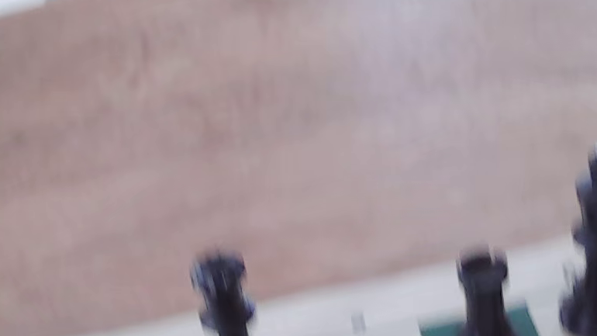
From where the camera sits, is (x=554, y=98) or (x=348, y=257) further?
(x=554, y=98)

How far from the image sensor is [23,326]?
1.103 ft

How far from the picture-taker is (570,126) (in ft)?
1.263

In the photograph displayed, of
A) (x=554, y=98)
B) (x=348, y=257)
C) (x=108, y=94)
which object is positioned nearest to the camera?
(x=348, y=257)

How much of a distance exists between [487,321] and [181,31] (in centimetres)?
28.2

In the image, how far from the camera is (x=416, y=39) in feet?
1.513

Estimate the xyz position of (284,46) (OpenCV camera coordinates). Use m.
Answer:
(-0.008, -0.060, 0.473)

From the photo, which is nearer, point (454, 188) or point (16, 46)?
point (454, 188)

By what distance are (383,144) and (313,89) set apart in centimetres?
5.7

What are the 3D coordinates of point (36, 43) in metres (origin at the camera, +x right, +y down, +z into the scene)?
(-0.151, -0.072, 0.523)

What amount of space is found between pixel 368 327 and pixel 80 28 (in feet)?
0.974

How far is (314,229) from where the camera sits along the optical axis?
355 millimetres

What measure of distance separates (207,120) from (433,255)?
13.8 cm

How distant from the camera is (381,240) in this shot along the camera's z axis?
0.346 meters

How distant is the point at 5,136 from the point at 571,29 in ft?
0.921

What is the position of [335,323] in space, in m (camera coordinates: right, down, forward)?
(0.012, 0.051, 0.314)

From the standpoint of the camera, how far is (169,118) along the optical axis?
1.426 ft

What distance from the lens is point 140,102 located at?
45.2cm

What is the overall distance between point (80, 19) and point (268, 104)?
168 millimetres

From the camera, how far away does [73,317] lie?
1.099 ft

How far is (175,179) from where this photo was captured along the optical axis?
15.60 inches

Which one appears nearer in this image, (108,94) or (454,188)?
(454,188)

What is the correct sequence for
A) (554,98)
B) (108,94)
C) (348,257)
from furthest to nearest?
(108,94) > (554,98) > (348,257)
